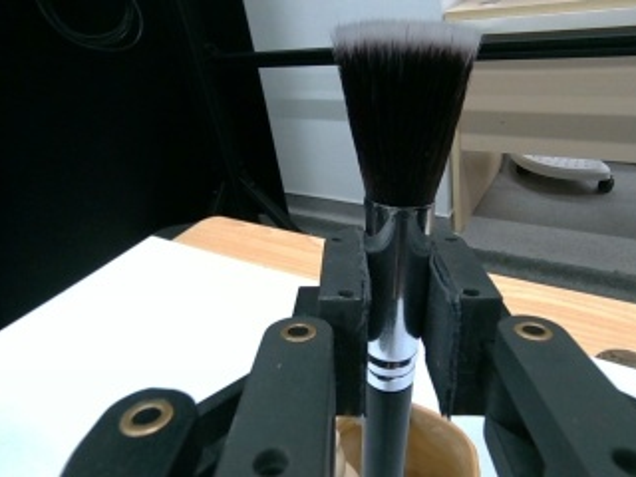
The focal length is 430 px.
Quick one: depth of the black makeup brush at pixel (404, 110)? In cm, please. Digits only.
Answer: 7.3
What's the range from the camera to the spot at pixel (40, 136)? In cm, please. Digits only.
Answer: 119.3
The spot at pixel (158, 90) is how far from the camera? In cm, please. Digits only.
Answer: 142.0
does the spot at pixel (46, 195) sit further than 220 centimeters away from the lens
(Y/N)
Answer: N
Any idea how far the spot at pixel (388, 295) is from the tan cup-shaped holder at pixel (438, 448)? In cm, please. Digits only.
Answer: 15.7
